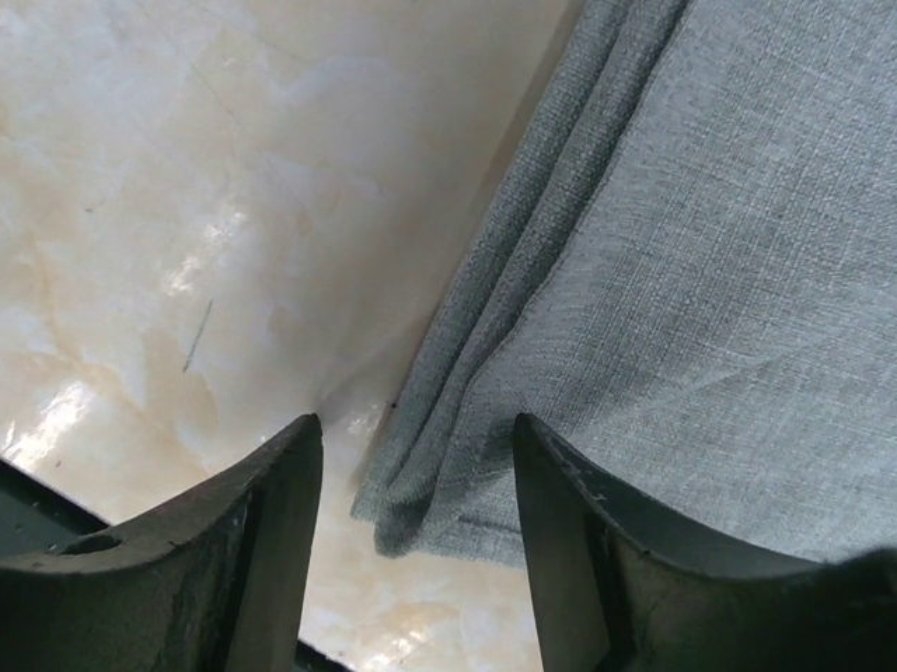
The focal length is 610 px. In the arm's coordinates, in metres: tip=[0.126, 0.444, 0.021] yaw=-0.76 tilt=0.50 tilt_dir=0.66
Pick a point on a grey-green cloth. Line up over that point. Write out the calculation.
Grey-green cloth: at (740, 304)
Spot straight below the gripper: (416, 419)
Gap right in the picture ≈ 0.076 m
Gap up in the picture ≈ 0.031 m
Picture right, in the arm's axes = (cos(yaw), sin(yaw)) = (cos(-0.76), sin(-0.76)) = (0.725, -0.689)
Picture up, in the arm's axes = (-sin(yaw), cos(yaw)) = (0.689, 0.725)
Move = gap right × picture right + gap up × picture up = 0.076 × (0.725, -0.689) + 0.031 × (0.689, 0.725) = (0.076, -0.030) m
New position = tip + move = (0.126, 0.444) + (0.076, -0.030) = (0.202, 0.414) m
Length of the move = √(0.076² + (-0.030)²) = 0.082 m
Lined up before moving (within 0.02 m)? 0.082 ≥ 0.02, so no
